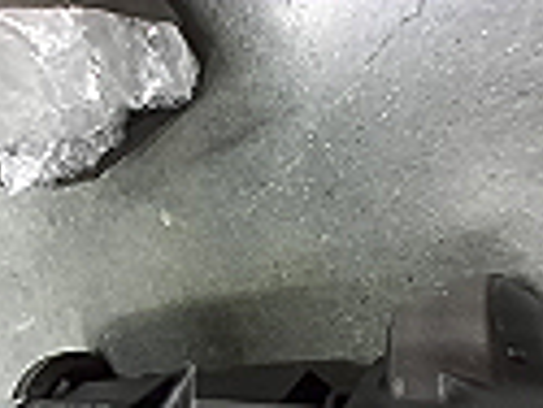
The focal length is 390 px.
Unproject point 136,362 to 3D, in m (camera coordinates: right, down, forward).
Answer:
(-0.194, 0.229, 0.561)

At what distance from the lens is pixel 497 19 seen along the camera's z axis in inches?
9.52

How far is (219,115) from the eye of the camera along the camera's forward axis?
1.232ft

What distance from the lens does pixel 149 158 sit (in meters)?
0.445

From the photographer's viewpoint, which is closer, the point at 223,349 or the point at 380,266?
the point at 380,266

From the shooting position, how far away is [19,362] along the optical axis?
2.759 ft

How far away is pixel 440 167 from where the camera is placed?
278 mm

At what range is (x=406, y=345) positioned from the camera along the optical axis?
203mm

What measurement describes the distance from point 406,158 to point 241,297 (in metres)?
0.224

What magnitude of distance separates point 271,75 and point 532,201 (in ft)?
0.705

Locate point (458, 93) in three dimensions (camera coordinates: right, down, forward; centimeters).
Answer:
(12.4, -7.4, 26.2)

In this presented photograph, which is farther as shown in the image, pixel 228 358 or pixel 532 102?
pixel 228 358

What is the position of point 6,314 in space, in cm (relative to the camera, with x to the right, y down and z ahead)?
(-56.1, 23.5, 81.8)

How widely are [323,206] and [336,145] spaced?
0.053 m

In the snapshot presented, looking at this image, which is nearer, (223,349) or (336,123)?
(336,123)

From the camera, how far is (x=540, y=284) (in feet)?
0.850

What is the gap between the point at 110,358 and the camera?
60.2 cm

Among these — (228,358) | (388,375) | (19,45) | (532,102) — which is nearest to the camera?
(388,375)

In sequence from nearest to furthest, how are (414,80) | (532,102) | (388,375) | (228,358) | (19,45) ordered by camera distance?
(388,375) → (532,102) → (414,80) → (19,45) → (228,358)

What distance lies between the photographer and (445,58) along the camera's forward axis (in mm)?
262

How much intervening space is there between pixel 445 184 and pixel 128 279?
41.8 centimetres

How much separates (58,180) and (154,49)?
0.198 metres

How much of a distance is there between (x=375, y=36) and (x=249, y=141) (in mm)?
139
